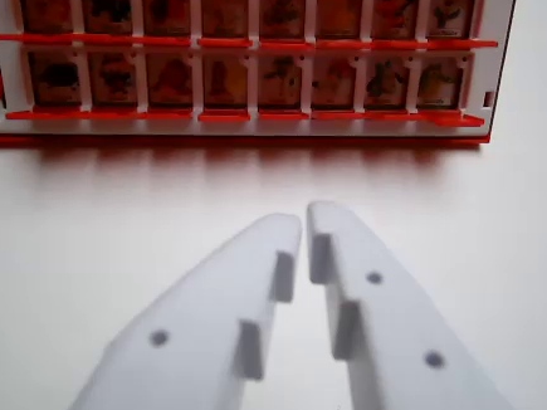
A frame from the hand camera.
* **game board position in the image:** 223,11
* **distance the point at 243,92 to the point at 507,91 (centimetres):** 18
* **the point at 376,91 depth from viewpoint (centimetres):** 25
